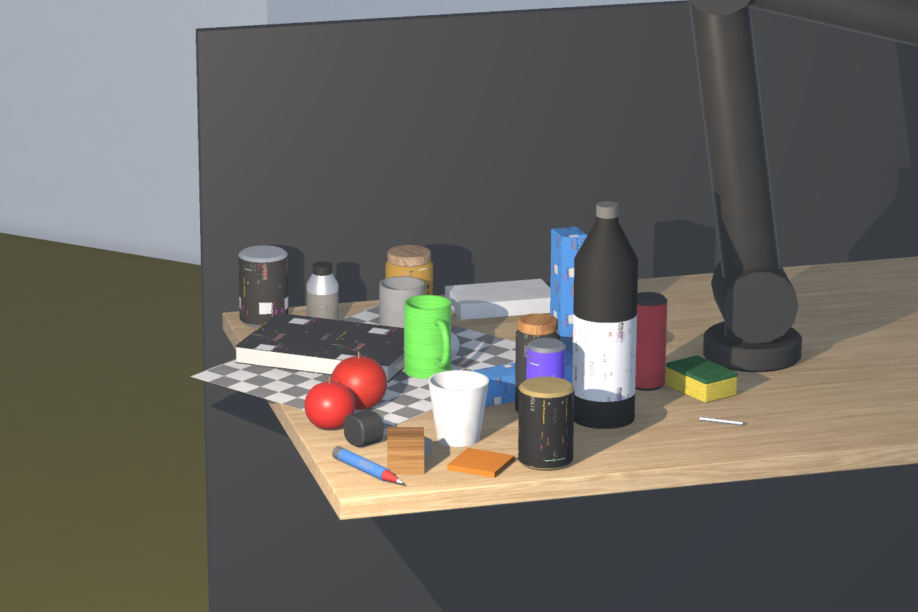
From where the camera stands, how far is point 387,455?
417.3 cm

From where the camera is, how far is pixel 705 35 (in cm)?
444.3

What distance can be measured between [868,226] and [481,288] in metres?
0.722

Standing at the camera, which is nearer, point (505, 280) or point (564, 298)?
point (564, 298)

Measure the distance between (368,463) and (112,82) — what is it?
11.582 ft

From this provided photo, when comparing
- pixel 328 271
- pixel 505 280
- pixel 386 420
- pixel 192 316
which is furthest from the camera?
pixel 192 316

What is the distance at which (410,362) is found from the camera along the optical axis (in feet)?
14.892

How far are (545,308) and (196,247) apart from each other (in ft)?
9.410

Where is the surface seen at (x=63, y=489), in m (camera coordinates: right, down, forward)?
(-0.781, 0.363, 6.206)

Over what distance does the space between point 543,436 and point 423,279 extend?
2.035 ft

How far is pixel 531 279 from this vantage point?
504.7 cm

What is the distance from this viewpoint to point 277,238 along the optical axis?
16.112ft

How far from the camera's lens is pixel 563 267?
4.610 meters

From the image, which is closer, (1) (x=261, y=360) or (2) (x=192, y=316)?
(1) (x=261, y=360)

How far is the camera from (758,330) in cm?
456.0

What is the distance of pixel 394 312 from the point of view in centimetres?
467.2

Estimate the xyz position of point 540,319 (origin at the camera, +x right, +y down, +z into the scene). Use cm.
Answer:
(11.3, 1.9, 436.1)
